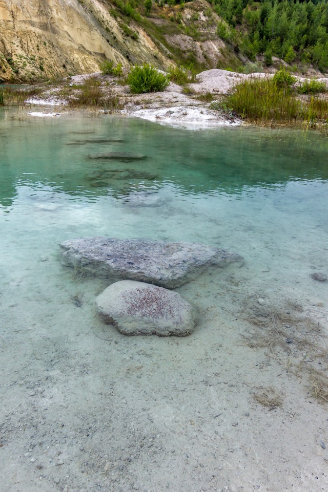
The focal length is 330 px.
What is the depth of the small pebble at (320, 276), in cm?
227.9
